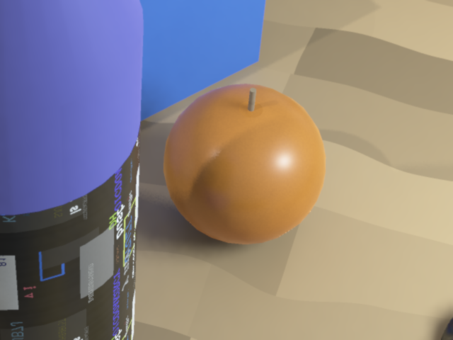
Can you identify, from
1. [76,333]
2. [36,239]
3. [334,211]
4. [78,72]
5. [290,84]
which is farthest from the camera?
[290,84]

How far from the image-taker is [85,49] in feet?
1.043

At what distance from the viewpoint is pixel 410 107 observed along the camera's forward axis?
0.604 metres

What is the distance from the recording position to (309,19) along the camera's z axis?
2.114ft

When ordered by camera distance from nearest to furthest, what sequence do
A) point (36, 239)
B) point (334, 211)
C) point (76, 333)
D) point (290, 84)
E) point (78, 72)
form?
point (78, 72) → point (36, 239) → point (76, 333) → point (334, 211) → point (290, 84)

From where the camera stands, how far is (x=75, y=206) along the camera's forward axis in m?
0.347

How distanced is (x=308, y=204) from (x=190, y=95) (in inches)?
4.31

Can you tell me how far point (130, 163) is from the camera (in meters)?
0.361

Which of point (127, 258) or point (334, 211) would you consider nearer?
point (127, 258)

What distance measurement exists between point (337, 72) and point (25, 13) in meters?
0.328

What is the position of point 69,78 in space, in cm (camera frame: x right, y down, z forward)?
(-3.9, -2.3, 31.7)

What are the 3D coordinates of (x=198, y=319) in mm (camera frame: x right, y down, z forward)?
(-11, 59, 509)

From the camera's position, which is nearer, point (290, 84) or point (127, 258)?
point (127, 258)

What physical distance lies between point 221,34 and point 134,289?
0.198 m

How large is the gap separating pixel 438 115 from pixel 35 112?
32.1 cm

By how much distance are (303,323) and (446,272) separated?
6.8 cm

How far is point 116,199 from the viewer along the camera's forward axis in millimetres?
361

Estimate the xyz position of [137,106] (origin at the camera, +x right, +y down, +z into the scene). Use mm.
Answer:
(-24, -17, 353)

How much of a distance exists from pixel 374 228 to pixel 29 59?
26.8 cm

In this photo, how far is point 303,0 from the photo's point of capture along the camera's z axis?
25.77 inches

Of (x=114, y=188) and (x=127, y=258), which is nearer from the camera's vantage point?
(x=114, y=188)

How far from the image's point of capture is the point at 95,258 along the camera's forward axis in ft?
1.211

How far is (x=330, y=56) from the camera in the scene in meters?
0.626
